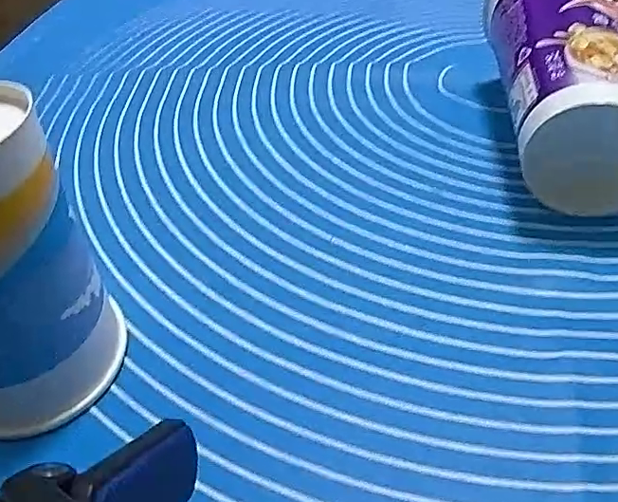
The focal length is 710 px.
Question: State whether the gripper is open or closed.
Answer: It can't be determined, because only one dark part of what may be the gripper is visible.

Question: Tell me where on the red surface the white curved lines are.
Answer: The surface is blue, not red; the lines cover most of it.

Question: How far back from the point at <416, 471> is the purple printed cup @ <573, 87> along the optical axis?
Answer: About 2.2 inches

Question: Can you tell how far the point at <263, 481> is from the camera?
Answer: About 6.9 inches

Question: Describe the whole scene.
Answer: A blue surface covered in curved white lines fills most of the view. A cup with yellow, blue and white bands stands at the left, and a purple printed cup with a pale end is at the upper right. A dark gripper-like part shows at the bottom left.

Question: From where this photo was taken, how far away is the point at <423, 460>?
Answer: About 6.9 inches

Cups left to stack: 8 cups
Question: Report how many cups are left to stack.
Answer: 8 cups

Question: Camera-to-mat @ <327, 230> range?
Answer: About 10.1 inches

